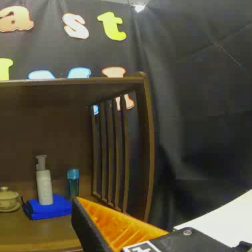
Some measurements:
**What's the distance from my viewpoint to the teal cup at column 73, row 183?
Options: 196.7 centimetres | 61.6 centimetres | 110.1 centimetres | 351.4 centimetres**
61.6 centimetres

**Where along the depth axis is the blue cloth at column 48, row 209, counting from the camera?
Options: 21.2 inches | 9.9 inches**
21.2 inches

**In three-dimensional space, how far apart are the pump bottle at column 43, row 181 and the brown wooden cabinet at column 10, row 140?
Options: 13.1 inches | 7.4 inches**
7.4 inches

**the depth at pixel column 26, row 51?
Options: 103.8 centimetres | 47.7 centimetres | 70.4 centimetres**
103.8 centimetres

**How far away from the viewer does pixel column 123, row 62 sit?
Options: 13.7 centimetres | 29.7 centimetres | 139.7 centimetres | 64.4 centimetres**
139.7 centimetres

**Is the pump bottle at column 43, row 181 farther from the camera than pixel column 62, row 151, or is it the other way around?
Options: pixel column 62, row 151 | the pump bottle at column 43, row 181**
pixel column 62, row 151

